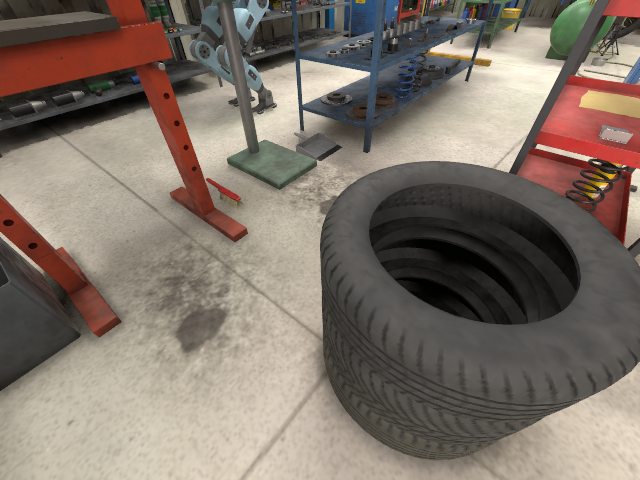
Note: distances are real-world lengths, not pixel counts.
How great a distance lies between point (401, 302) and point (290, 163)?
143.8 cm

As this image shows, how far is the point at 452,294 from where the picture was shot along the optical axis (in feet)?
3.412

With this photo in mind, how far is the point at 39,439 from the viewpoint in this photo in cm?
78.7

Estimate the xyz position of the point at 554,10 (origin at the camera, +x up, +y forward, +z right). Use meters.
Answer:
(4.471, 5.512, 4.569)

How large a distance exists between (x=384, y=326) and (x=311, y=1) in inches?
187.56

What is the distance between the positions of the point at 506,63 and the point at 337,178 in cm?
320.2

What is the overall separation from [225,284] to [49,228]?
103.9 centimetres

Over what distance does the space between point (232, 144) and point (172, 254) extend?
1064 millimetres

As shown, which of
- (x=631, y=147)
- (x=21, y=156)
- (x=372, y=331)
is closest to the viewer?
(x=372, y=331)

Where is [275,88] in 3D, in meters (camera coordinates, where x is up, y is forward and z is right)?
(1.549, 2.893, -0.455)

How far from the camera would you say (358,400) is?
26.97 inches

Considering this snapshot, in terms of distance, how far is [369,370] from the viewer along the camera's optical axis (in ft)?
1.810

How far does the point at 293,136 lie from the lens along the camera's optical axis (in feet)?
6.888

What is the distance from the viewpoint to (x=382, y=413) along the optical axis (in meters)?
0.593

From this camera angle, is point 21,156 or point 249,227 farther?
point 21,156

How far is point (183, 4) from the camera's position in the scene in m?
2.918

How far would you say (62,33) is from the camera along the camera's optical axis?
0.728 m

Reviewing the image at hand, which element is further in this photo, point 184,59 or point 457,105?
point 184,59

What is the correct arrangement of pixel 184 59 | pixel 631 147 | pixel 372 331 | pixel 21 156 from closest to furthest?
pixel 372 331, pixel 631 147, pixel 21 156, pixel 184 59

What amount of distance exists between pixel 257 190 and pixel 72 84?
2350mm

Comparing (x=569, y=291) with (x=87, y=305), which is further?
(x=87, y=305)

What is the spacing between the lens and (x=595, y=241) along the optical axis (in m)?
0.523

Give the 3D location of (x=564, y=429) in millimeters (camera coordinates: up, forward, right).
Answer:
(-521, 777, 672)
